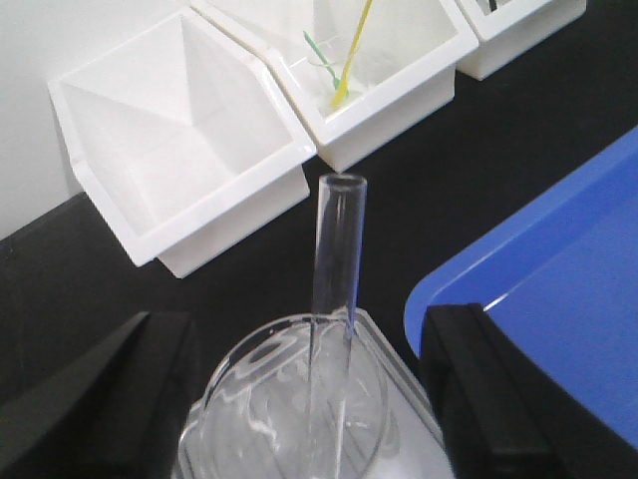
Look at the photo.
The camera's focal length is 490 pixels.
Q: Distance of pixel (81,303) from the lens?
A: 42.2 cm from the camera.
Q: Distance of pixel (543,406) from the lens?
A: 8.2 cm from the camera.
Q: Distance of pixel (544,85) from the lens?
A: 42.3 cm from the camera.
Q: Distance of pixel (75,375) from the lens?
A: 8.2 cm from the camera.
